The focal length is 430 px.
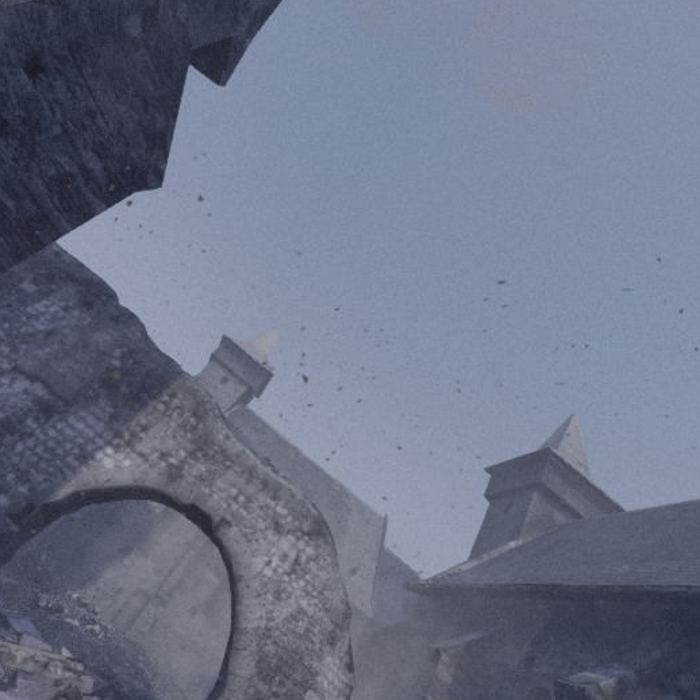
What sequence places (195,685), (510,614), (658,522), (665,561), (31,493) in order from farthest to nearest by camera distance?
(195,685), (658,522), (510,614), (665,561), (31,493)

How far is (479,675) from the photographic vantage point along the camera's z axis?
11.5 m

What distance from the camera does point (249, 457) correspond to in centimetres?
603

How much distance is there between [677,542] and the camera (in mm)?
11599

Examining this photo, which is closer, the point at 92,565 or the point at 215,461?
the point at 215,461

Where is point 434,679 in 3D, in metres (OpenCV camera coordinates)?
(1.92, 7.72, 11.05)

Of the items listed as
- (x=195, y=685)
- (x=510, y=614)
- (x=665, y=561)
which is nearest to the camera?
(x=665, y=561)

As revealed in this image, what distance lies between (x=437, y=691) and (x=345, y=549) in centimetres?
1515

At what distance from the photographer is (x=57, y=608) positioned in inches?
438

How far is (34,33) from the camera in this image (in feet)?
11.0

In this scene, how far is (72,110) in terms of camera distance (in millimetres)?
3829

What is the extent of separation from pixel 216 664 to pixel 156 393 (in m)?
19.4

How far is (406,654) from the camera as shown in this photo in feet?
48.8

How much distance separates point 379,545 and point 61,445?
25419 millimetres

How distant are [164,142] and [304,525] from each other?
5.01 meters

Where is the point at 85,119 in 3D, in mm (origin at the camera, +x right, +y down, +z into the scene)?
(-2630, -2290, 3943)

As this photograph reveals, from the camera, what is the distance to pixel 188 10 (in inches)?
178

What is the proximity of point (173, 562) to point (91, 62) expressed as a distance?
22.1 m

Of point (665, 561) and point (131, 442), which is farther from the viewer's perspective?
point (665, 561)

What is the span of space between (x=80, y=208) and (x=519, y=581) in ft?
45.9

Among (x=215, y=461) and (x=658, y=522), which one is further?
(x=658, y=522)

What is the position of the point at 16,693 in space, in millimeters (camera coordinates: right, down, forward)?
(-4817, 4913, 6280)

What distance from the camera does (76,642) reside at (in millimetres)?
9969
